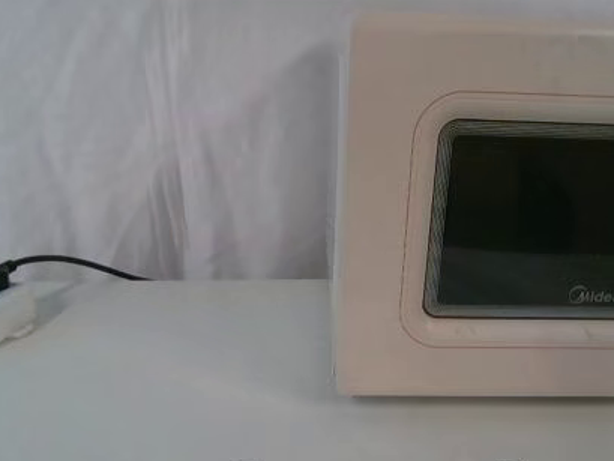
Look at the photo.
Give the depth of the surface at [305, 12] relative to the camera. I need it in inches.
24.6 inches
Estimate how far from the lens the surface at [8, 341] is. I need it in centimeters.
49.9 centimeters
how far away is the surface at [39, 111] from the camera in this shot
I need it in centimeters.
63.8 centimeters
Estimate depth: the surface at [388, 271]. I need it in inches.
14.3 inches
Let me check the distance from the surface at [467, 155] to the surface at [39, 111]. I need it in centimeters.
47.6 centimeters
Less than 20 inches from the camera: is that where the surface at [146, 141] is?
no
